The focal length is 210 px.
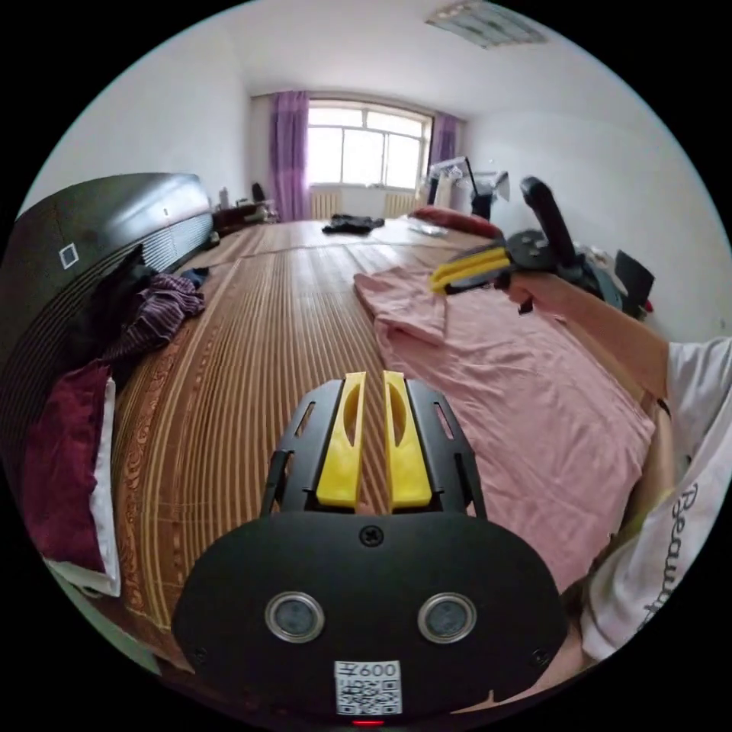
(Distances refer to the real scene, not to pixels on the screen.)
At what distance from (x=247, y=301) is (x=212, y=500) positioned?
507 millimetres

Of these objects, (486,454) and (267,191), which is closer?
(486,454)

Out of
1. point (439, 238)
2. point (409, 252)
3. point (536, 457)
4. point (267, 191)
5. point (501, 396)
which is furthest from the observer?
point (267, 191)

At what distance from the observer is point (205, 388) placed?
1.037ft

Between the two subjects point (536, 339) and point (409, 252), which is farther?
point (409, 252)

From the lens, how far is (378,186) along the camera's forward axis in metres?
3.374

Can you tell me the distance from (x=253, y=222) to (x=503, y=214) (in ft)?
12.973

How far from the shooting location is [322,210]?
3464 millimetres

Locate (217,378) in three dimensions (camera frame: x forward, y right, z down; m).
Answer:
(0.334, -0.275, 0.008)

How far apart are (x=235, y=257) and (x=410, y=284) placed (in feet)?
2.780

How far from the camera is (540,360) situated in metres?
0.430

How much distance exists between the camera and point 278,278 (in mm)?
629

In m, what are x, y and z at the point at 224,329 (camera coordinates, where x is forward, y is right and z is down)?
(0.437, -0.343, -0.106)

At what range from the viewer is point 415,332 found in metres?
0.430

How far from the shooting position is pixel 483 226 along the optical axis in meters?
1.499

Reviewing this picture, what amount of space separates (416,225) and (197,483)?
74.82 inches

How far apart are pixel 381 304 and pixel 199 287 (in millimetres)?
667

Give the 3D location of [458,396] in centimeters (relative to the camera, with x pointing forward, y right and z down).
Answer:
(34.9, 15.4, 3.8)

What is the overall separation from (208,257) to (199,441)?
123.5 centimetres

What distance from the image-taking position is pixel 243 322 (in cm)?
45.3

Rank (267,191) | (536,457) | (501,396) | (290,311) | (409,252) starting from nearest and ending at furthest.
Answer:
(536,457) < (501,396) < (290,311) < (409,252) < (267,191)

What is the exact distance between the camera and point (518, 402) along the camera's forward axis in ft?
1.127
